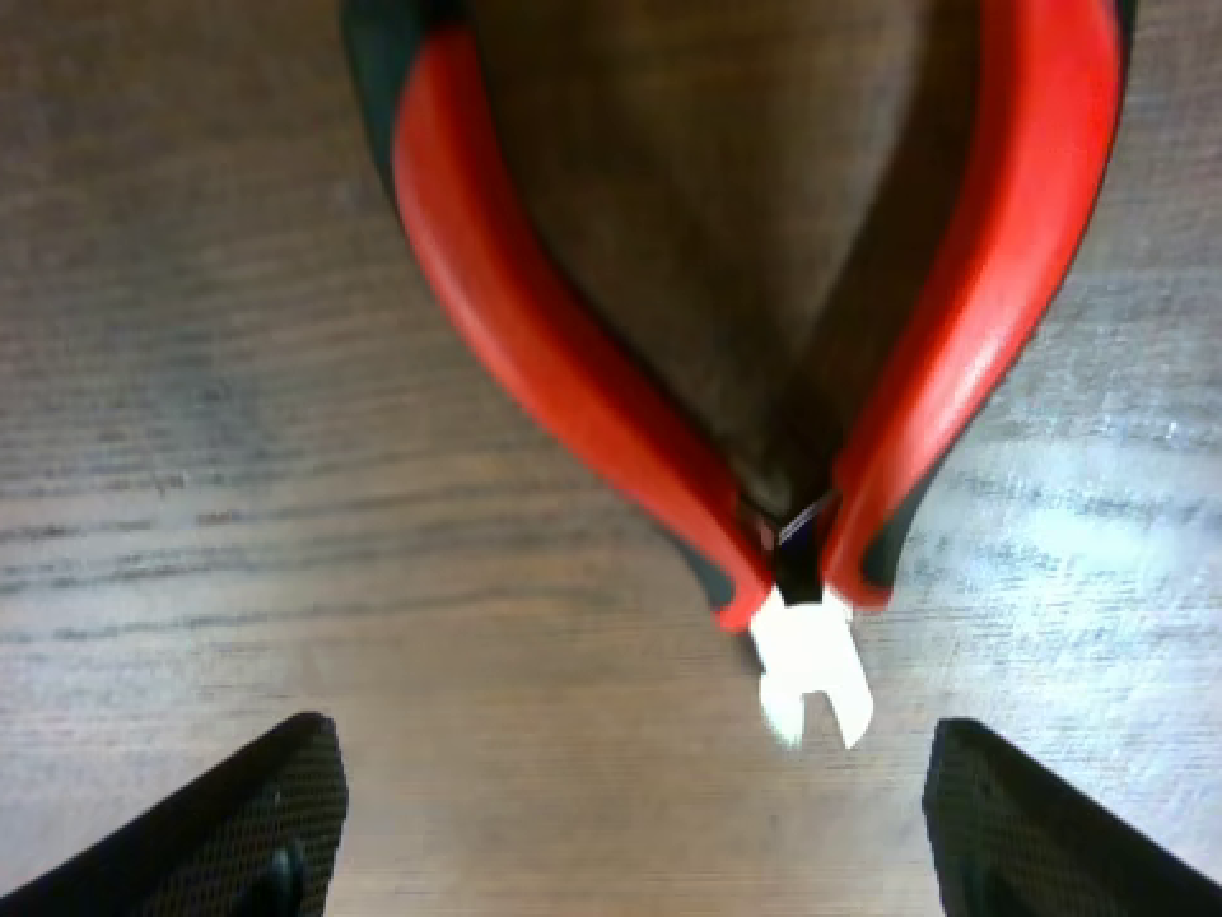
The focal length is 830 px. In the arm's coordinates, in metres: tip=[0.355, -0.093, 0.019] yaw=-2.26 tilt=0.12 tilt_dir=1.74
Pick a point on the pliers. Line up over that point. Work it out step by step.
Pliers: pixel (787, 574)
Where the gripper would land: (647, 600)
Offset right in the image ≈ 0.019 m
Offset up in the image ≈ 0.013 m
Image right, in the arm's axes = (cos(yaw), sin(yaw)) = (cos(-2.26), sin(-2.26)) = (-0.636, -0.772)
Image up, in the arm's axes = (-sin(yaw), cos(yaw)) = (0.772, -0.636)
Move = offset right × image right + offset up × image up = 0.019 × (-0.636, -0.772) + 0.013 × (0.772, -0.636) = (-0.002, -0.023) m
Target = tip + move = (0.355, -0.093) + (-0.002, -0.023) = (0.353, -0.116) m
Distance to move = √((-0.002)² + (-0.023)²) = 0.023 m
Already lined up (within 0.02 m)? 0.023 ≥ 0.02, so no
